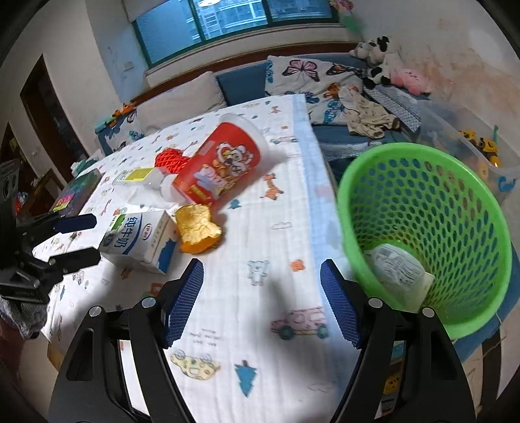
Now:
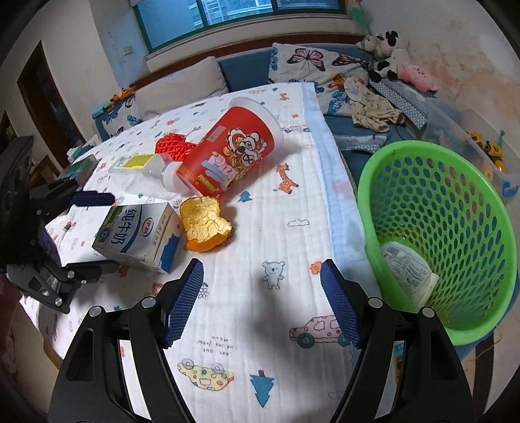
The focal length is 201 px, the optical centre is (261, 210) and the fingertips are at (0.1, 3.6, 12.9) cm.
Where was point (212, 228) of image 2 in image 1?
[204, 232]
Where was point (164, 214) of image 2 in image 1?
[162, 220]
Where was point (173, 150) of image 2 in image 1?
[170, 164]
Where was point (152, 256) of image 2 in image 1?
[150, 257]
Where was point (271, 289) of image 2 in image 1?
[255, 286]
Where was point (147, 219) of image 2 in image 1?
[146, 224]
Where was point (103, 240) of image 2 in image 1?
[107, 244]
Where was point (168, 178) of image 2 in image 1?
[166, 189]
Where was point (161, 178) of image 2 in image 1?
[160, 190]
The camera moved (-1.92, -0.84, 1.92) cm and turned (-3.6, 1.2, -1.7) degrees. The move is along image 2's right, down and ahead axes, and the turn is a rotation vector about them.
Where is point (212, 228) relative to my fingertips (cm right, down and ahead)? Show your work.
Match in image 1: (204, 232)
Lens distortion: too large to triangulate
Depth ≈ 18.7 cm
Right of the camera = (x - centre x) × depth / focal length = (212 - 261) × 18.7 / 201 = -4.6 cm
Down from the camera = (y - centre y) × depth / focal length = (228 - 210) × 18.7 / 201 = 1.7 cm
Offset = (right, down, depth) - fingertips = (-4.6, 1.7, 18.7) - (0.1, 3.6, 12.9) = (-4.7, -1.9, 5.8) cm
Is that point where the fingertips would close? no
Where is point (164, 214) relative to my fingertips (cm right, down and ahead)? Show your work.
Match in image 1: (162, 220)
Lens distortion: too large to triangulate
Depth ≈ 18.1 cm
Right of the camera ≈ -9.5 cm
Down from the camera ≈ 0.4 cm
Offset = (right, down, depth) - fingertips = (-9.5, 0.4, 18.1) - (0.1, 3.6, 12.9) = (-9.6, -3.2, 5.2) cm
Is that point where the fingertips would close? no
